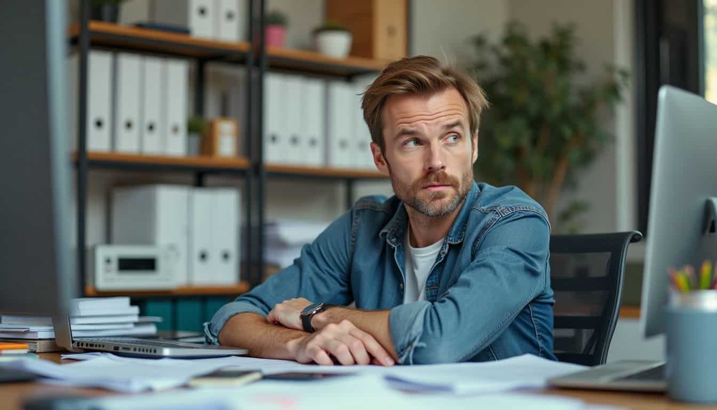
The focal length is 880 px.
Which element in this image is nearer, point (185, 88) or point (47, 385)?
point (47, 385)

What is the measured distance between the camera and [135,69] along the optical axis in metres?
3.20

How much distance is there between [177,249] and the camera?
330 centimetres

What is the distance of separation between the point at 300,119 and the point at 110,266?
99 centimetres

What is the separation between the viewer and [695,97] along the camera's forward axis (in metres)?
1.12

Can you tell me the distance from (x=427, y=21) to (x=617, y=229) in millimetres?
1391

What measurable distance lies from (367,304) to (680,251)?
2.67 ft

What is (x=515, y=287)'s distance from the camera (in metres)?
1.45

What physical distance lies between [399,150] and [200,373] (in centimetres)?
82

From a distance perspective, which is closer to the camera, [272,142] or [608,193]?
[272,142]

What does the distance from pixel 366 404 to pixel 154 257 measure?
253cm

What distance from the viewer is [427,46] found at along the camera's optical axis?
445cm

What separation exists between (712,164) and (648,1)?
3377mm

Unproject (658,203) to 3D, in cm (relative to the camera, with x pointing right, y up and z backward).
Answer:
(35, 0, -103)

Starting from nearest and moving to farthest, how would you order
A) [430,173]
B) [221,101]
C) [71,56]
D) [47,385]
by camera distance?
[47,385] → [430,173] → [71,56] → [221,101]

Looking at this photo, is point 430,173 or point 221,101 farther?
point 221,101

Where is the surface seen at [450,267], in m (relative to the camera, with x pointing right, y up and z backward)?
(0.18, -0.12, -1.69)

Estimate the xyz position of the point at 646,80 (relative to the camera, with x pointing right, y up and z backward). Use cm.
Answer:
(139, 60, -426)

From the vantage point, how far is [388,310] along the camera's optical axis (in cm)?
142

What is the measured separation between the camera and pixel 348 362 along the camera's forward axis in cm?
129

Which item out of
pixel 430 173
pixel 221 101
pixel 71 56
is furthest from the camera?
pixel 221 101

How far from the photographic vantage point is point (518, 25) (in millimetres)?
4539

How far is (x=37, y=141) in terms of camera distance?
35.1 inches
